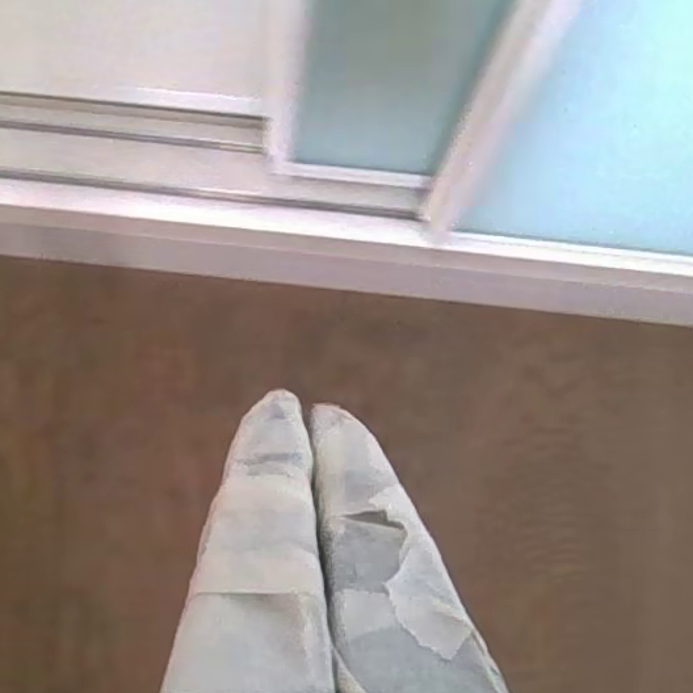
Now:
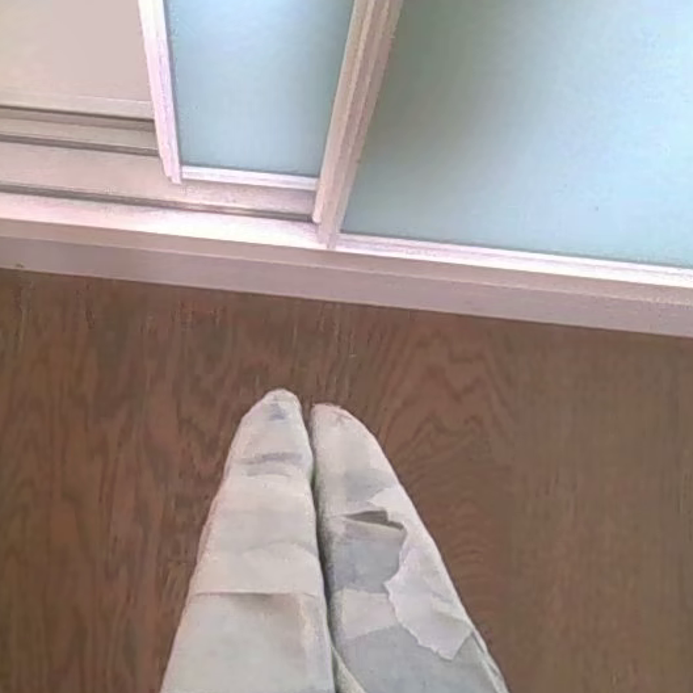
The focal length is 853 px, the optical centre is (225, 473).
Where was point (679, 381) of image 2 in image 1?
out of view
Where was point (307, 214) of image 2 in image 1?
[414, 212]
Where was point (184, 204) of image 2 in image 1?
[287, 200]
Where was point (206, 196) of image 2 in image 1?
[311, 193]
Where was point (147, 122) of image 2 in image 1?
[257, 120]
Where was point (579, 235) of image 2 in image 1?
out of view
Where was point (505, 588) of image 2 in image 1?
[607, 587]
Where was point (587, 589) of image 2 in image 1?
[688, 589]
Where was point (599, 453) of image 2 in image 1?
out of view
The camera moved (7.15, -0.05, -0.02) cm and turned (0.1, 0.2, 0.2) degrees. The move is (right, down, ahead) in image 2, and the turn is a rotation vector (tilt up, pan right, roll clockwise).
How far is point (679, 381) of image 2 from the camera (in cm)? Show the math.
Same point in image 1: out of view, so can't triangulate
Depth by eye ≈ 64.7 cm
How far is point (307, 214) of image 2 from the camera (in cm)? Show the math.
Same point in image 1: (414, 212)
Lens distortion: small
Without the rotation = (414, 212) rotated by (-0.1, -0.2, -0.2) degrees = (410, 213)
Disparity in x = 410 - 307 = 103 px
Pixels from centre = 410 - 225 = 185 px
Depth = (focal length · move right - pixels from centre · move ahead) / disparity = (853 · 7.15 - 185 · (-0.02)) / 103 = (6098.95 - (-3.7)) / 103 = 6102.65 / 103 = 59.2 cm
